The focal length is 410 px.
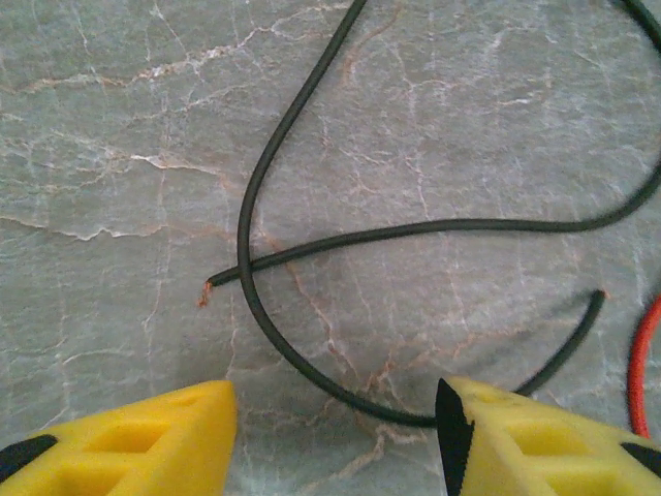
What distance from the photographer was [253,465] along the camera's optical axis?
11.0 cm

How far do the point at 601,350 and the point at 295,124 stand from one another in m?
0.112

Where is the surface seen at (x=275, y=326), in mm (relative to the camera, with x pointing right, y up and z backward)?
(-14, -21, -112)

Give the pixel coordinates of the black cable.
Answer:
(245, 221)

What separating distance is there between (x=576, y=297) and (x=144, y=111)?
13.6cm

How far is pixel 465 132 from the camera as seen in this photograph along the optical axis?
0.119 metres

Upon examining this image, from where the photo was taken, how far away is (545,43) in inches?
4.83

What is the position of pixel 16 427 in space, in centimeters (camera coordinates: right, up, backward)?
(-8.1, -4.7, -10.5)

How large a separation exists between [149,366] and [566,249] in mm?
124

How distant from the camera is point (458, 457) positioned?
0.256ft

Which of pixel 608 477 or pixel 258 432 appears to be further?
pixel 258 432

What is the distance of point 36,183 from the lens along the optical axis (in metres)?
0.109

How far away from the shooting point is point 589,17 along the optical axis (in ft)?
0.407

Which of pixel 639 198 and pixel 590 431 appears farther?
pixel 639 198

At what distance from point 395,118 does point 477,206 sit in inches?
1.38

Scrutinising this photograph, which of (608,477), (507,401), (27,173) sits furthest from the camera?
(27,173)

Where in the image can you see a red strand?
[640,362]

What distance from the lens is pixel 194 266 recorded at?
111 millimetres

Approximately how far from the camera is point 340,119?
0.116 m
